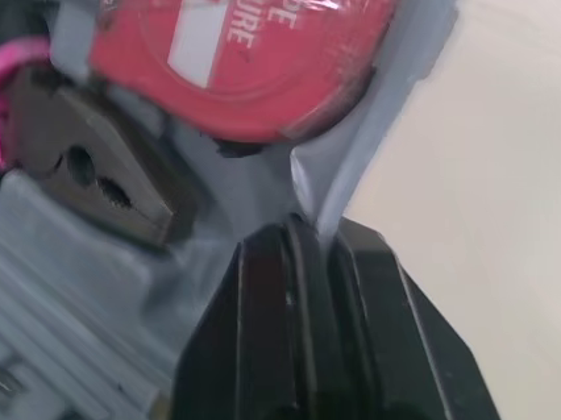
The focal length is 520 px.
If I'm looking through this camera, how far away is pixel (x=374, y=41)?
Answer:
0.080 m
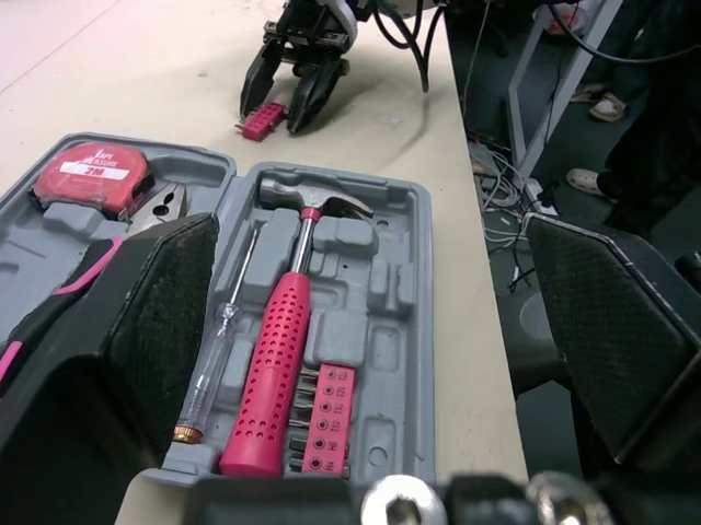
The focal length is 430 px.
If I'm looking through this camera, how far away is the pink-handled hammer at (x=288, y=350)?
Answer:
0.201 m
